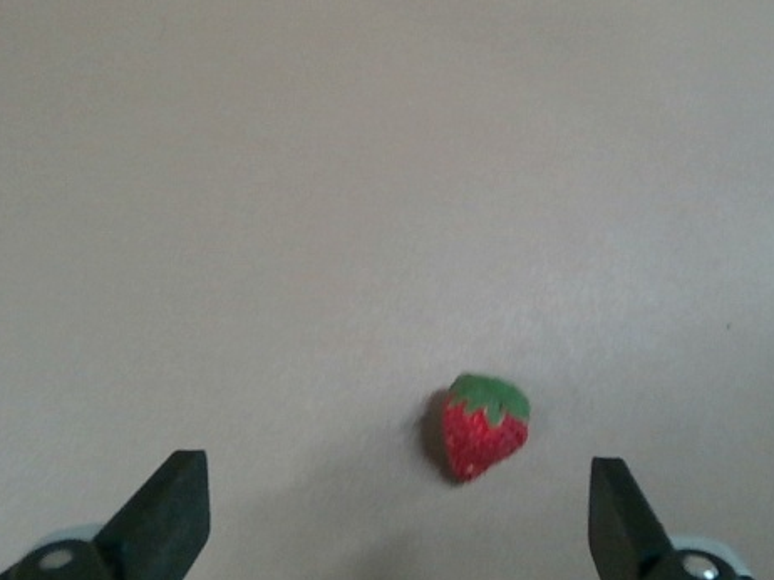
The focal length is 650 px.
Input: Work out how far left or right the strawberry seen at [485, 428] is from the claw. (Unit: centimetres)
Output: 2.5 cm right or so.
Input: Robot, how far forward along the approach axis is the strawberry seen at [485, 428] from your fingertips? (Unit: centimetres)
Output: The strawberry seen at [485, 428] is 5.0 cm ahead.
